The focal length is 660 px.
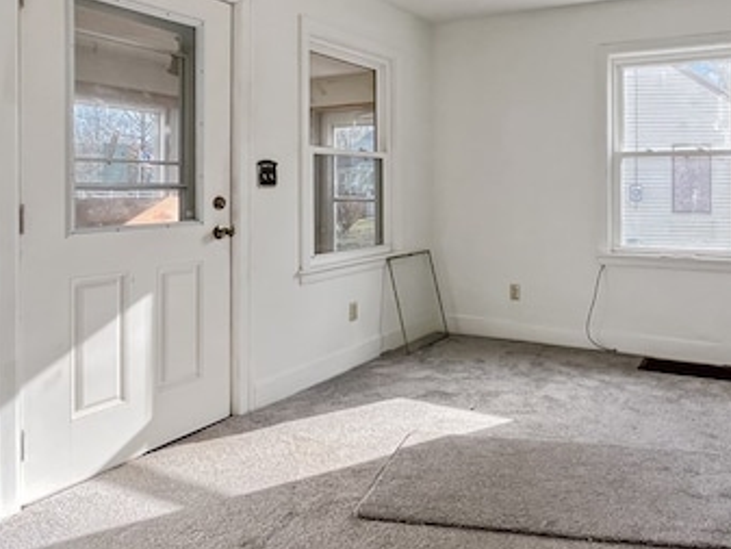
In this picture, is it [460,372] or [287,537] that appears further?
[460,372]

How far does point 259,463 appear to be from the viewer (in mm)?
2912

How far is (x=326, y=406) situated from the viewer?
11.8ft

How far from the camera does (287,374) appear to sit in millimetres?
3810

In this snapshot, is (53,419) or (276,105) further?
(276,105)

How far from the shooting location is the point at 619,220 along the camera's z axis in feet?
14.1

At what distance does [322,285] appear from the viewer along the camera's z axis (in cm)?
406

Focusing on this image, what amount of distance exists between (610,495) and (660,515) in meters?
0.21

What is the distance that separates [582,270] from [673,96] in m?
1.32

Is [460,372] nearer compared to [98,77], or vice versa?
[98,77]

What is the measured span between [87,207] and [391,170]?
88.1 inches

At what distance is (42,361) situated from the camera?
2.73 m

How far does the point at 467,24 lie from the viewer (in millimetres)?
4807

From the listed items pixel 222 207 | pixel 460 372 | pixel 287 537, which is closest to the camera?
pixel 287 537

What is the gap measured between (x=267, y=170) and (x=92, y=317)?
3.80 ft

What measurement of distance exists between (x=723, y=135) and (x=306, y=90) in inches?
102

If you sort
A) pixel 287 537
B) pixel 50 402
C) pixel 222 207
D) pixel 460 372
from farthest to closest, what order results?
pixel 460 372
pixel 222 207
pixel 50 402
pixel 287 537

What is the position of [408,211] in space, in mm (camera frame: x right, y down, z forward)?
(340, -462, 4828)

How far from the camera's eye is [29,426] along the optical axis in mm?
2697

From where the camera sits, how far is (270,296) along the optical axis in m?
3.68

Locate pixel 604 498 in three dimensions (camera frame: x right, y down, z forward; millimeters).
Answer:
(884, 826, 2340)

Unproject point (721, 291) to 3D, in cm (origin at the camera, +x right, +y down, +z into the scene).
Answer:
(228, 11, 390)

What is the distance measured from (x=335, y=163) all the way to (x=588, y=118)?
1.76 metres
